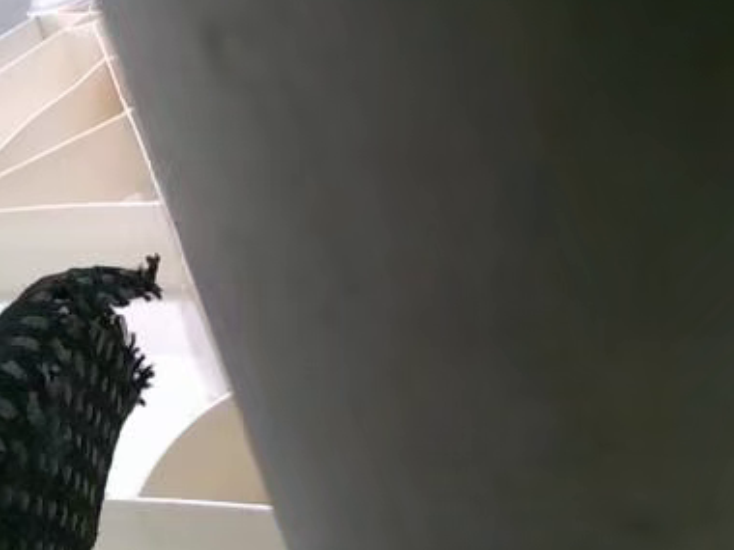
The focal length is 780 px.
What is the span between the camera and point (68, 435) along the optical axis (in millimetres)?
74

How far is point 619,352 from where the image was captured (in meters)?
0.06

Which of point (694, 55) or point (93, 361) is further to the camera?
point (93, 361)

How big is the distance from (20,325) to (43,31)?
435 mm

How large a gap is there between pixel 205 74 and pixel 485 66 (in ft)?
0.07

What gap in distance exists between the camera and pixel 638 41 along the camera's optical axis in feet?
0.16

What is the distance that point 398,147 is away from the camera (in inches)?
2.20

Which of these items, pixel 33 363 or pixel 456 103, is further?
pixel 33 363

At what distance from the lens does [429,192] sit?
57 millimetres

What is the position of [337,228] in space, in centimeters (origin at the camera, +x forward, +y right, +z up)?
(6.3, -0.3, 0.4)

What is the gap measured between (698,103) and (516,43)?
0.01 m

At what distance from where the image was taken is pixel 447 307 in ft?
0.20

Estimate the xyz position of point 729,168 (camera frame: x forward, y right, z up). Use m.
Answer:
(0.052, 0.023, 0.007)

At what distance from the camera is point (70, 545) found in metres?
0.07

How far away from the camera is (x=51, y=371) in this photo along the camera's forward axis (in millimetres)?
74

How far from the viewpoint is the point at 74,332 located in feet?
0.26

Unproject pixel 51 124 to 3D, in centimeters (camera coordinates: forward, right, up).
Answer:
(32.7, -13.6, 6.5)

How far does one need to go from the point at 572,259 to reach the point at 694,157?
0.01 metres

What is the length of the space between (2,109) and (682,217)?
39.7 cm

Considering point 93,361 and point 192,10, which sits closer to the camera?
point 192,10
